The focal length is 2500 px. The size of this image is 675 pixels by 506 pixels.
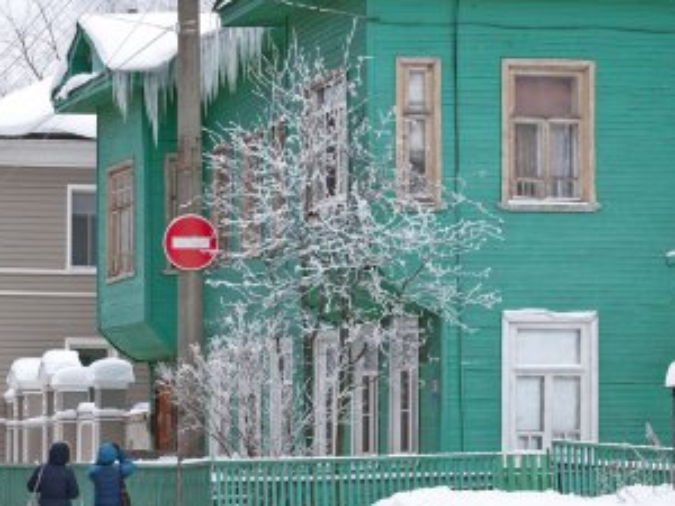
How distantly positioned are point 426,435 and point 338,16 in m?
5.07

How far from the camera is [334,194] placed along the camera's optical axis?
97.5 ft

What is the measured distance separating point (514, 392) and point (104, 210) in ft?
41.9

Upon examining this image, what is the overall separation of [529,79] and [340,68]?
2228 millimetres

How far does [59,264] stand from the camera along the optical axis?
47351mm

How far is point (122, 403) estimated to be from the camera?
42.2 m

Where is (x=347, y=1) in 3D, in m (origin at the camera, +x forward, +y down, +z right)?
(29.55, -2.98, 0.12)

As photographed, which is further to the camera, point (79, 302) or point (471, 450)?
point (79, 302)

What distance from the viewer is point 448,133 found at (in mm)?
28761

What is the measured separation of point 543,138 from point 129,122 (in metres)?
10.8

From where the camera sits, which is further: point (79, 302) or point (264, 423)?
point (79, 302)

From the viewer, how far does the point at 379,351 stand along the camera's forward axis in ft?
97.9

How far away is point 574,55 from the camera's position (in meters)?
29.3

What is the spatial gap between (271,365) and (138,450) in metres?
10.4

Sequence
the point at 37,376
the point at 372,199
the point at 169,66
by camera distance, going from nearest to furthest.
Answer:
1. the point at 372,199
2. the point at 169,66
3. the point at 37,376

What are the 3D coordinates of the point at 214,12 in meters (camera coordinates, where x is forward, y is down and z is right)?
(33.04, -3.18, -1.62)

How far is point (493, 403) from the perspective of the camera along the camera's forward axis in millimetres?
28555

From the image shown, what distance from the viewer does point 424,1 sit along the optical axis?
2883cm

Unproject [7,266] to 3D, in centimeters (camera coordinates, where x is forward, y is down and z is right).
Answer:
(4718, 25, -619)

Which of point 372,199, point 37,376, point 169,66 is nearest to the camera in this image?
point 372,199

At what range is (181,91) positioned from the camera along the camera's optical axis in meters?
23.6

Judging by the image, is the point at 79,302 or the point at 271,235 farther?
the point at 79,302

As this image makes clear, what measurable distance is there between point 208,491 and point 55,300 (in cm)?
2297
